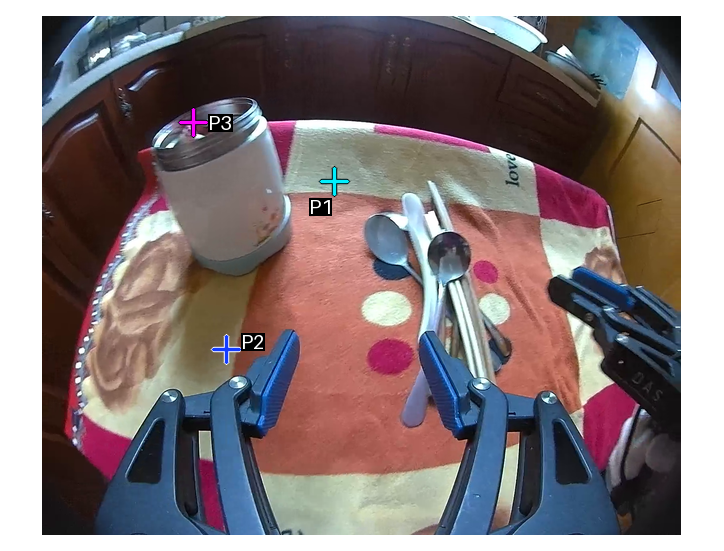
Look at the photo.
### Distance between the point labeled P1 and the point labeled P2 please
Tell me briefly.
Straight line: 20 cm.

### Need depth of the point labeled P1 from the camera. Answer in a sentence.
I'd say 26 cm.

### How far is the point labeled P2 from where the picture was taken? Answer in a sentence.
I'd estimate 17 cm.

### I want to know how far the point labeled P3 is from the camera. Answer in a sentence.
I'd estimate 14 cm.

